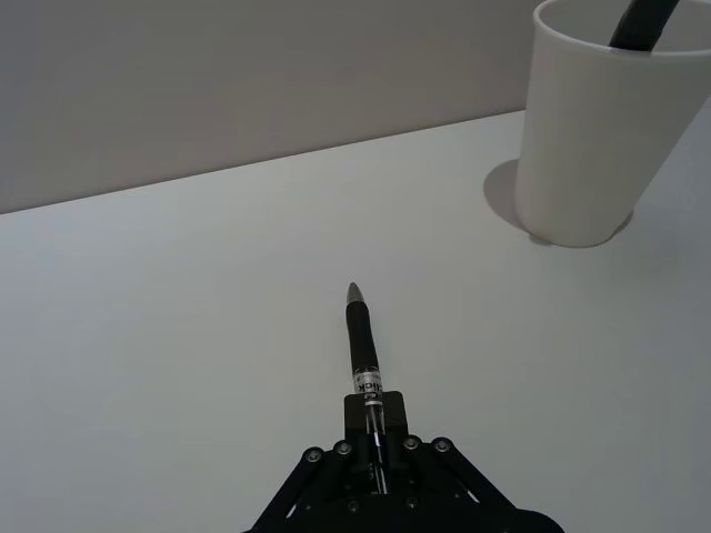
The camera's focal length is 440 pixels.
How far back from the lens is the cup @ <594, 133>? Tell me briefly.
0.188 meters, roughly.
Which sits in front relative to the camera, the spot at pixel <64, 106> or the spot at pixel <31, 347>? Tell me briefly.
The spot at pixel <31, 347> is closer to the camera.
Is it more than 0.1 meters from the camera to the spot at pixel <43, 53>? Answer yes or no.
Yes.
If you measured from the camera, would the spot at pixel <686, 202> or the spot at pixel <629, 434> be closer? Tell me briefly.
The spot at pixel <629, 434>, I think.
I want to know how far the spot at pixel <223, 385> is from the camera. Tell me briefly.
Roughly 0.193 meters from the viewpoint.
Estimate the camera's range to the spot at pixel <406, 327>. Tell me briefly.
The camera is 0.212 meters from the spot at pixel <406, 327>.
